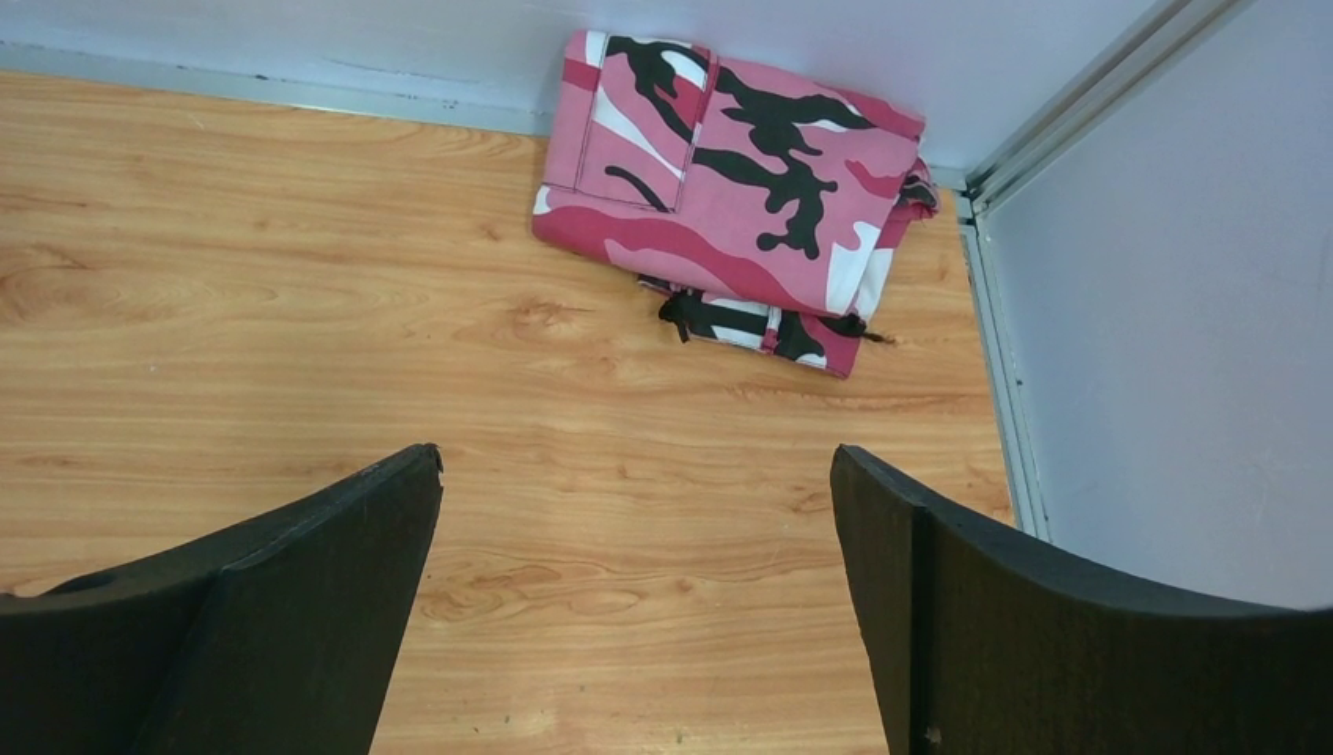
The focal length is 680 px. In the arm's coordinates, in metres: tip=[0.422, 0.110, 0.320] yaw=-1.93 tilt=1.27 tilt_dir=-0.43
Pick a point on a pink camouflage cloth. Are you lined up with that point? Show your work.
Pink camouflage cloth: at (738, 184)
Going straight down, the gripper lands at: (547, 587)
Error right in the picture ≈ 0.105 m
Error up in the picture ≈ 0.255 m
Picture right, in the arm's axes = (cos(yaw), sin(yaw)) = (cos(-1.93), sin(-1.93)) = (-0.352, -0.936)
Picture up, in the arm's axes = (-sin(yaw), cos(yaw)) = (0.936, -0.352)
Move = error right × picture right + error up × picture up = 0.105 × (-0.352, -0.936) + 0.255 × (0.936, -0.352) = (0.202, -0.188) m
Goal = tip + move = (0.422, 0.110) + (0.202, -0.188) = (0.624, -0.078) m
Distance to move = √(0.202² + (-0.188)²) = 0.276 m
Lined up (within 0.02 m)? 0.276 ≥ 0.02, so no
